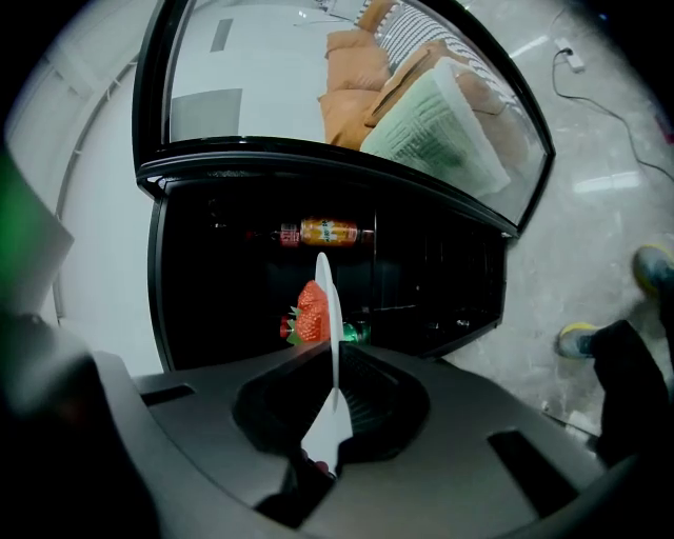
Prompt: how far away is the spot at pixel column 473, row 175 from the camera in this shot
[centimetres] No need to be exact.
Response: Roughly 33 centimetres.

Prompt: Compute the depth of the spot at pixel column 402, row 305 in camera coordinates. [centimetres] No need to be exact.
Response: Roughly 64 centimetres.

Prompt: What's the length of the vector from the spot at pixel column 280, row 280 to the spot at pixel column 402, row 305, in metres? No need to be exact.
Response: Roughly 0.50 metres.

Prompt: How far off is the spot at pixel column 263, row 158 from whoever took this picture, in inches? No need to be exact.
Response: Roughly 6 inches.

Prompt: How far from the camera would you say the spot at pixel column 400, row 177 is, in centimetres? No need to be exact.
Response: Roughly 21 centimetres.

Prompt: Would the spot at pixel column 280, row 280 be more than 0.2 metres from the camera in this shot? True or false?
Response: True.

